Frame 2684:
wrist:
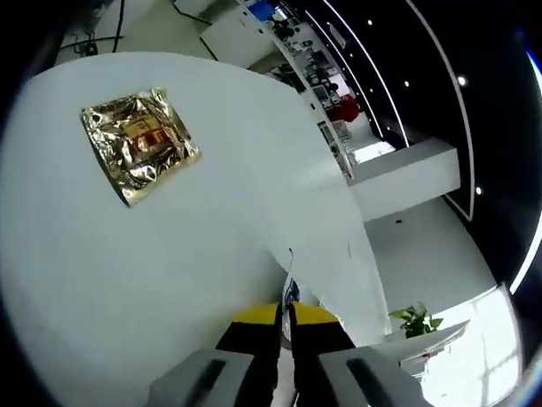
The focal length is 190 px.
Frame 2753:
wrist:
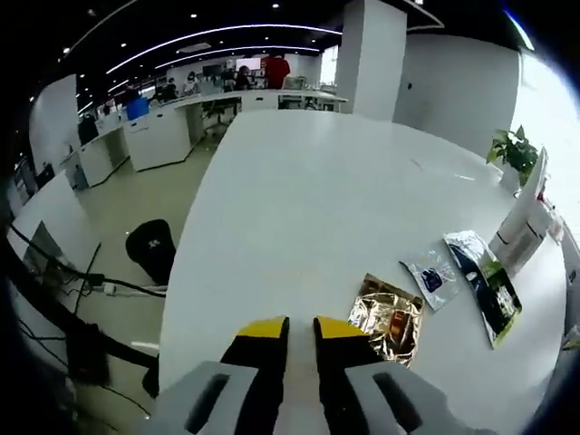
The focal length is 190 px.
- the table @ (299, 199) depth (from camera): 229 mm
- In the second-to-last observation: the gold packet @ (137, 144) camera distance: 83 mm
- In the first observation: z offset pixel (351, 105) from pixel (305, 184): 2994 mm
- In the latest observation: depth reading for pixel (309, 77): 4004 mm
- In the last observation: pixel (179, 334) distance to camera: 105 mm
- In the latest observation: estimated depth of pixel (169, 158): 1848 mm
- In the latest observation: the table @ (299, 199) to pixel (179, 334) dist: 190 mm
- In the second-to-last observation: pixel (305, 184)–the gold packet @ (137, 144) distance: 257 mm
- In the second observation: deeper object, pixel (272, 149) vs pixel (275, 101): pixel (275, 101)
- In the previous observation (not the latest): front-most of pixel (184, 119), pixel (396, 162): pixel (184, 119)
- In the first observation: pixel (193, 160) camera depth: 120 mm
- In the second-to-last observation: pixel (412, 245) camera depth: 2363 mm
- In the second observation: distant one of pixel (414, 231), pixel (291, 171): pixel (291, 171)
